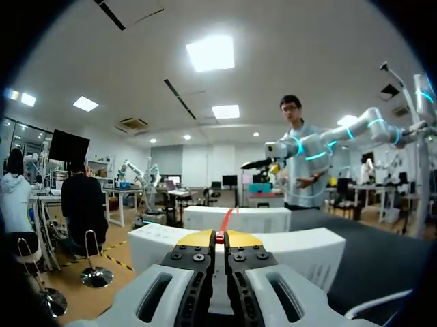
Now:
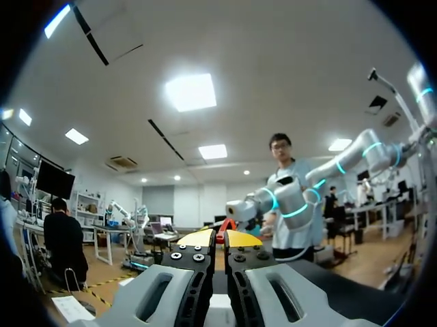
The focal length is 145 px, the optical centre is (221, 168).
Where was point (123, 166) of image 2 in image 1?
[133, 128]
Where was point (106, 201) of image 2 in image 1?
[115, 164]
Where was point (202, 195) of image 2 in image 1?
[211, 154]
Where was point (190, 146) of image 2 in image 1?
[203, 106]
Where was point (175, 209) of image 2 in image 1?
[183, 169]
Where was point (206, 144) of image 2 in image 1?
[220, 104]
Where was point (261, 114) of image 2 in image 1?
[276, 79]
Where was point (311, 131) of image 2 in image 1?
[322, 102]
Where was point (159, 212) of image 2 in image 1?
[167, 172]
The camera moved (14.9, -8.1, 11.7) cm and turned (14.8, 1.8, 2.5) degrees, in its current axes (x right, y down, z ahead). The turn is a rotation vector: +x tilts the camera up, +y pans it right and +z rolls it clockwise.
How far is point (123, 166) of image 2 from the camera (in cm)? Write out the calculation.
Match in image 1: (133, 128)
Lens distortion: too large to triangulate
Depth ~ 376.7 cm
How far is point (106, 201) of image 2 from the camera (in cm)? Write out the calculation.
Match in image 1: (115, 164)
Lens distortion: too large to triangulate
Depth ~ 366.5 cm
